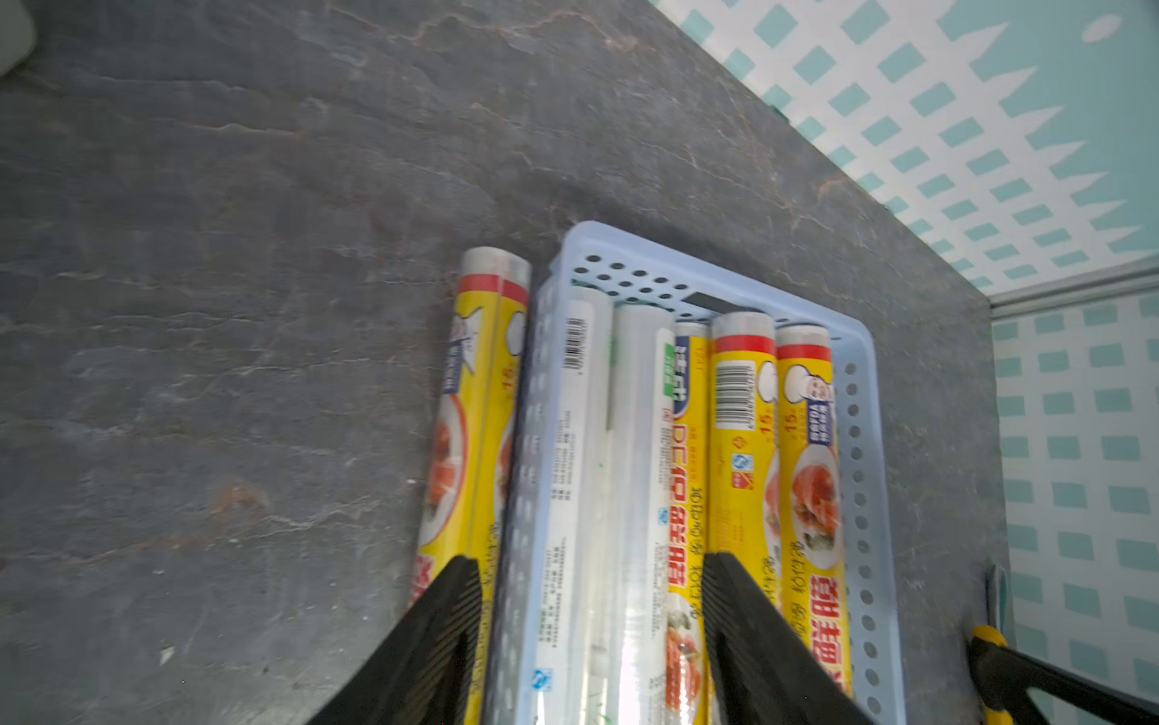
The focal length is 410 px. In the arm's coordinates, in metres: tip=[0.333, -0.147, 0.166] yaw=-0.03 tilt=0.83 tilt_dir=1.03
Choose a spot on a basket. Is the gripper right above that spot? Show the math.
Basket: pixel (605, 258)
Where the gripper would land: (471, 519)
Error right in the image ≈ 0.055 m
Error up in the image ≈ 0.122 m
Image right, in the arm's axes = (cos(yaw), sin(yaw)) = (cos(-0.03), sin(-0.03)) = (1.000, -0.030)
Image up, in the arm's axes = (-sin(yaw), cos(yaw)) = (0.030, 1.000)
Move = error right × image right + error up × image up = 0.055 × (1.000, -0.030) + 0.122 × (0.030, 1.000) = (0.059, 0.120) m
New position = tip + move = (0.333, -0.147) + (0.059, 0.120) = (0.392, -0.027) m
Length of the move = √(0.059² + 0.120²) = 0.134 m
Lined up (within 0.02 m)? 0.134 ≥ 0.02, so no
